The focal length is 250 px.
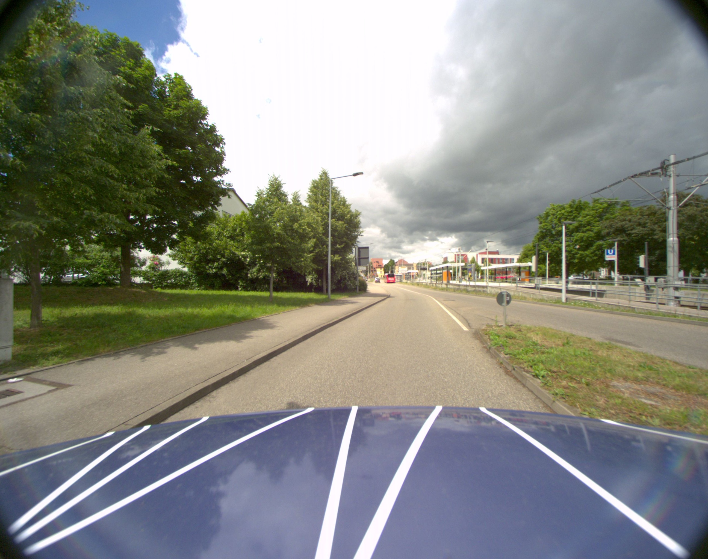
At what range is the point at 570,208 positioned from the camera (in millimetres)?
36500

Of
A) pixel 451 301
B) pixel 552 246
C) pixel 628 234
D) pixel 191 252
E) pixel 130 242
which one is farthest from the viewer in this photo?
pixel 552 246

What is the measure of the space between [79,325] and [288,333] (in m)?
4.73

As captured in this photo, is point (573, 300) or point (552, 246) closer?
point (573, 300)

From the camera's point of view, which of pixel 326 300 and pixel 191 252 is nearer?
pixel 326 300

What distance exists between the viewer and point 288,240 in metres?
13.4

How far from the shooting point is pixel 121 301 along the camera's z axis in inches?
418

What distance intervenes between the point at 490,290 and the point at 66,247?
78.9 feet

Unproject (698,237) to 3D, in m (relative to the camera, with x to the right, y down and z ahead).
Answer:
(30.12, -3.93, 21.84)

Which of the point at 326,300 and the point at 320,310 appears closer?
the point at 320,310

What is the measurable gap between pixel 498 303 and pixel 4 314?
32.7 feet

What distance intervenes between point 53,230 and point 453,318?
11.1 m

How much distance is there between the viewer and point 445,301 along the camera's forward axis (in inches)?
646

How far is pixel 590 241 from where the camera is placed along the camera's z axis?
32032 mm

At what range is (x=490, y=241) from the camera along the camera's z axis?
22.3 m

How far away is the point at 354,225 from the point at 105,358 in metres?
17.3

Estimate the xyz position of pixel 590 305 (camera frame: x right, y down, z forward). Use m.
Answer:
(10.84, 1.07, 11.48)

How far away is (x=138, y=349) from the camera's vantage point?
527 cm

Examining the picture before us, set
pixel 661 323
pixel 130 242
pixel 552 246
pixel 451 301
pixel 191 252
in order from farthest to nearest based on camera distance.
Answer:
pixel 552 246 → pixel 191 252 → pixel 451 301 → pixel 130 242 → pixel 661 323

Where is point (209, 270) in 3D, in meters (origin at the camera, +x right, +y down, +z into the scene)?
(-11.89, -0.95, 20.26)

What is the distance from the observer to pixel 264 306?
11.8 m

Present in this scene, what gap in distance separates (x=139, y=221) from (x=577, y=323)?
18417 millimetres

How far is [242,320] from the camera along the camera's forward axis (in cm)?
855
